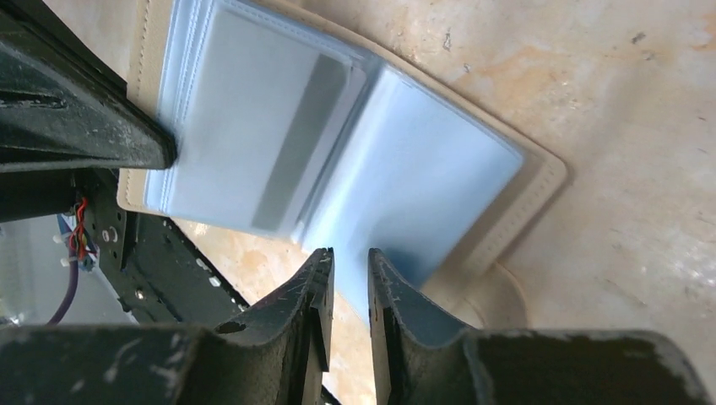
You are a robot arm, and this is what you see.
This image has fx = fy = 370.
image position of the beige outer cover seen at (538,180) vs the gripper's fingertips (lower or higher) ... higher
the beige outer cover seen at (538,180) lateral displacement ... 0.06 m right
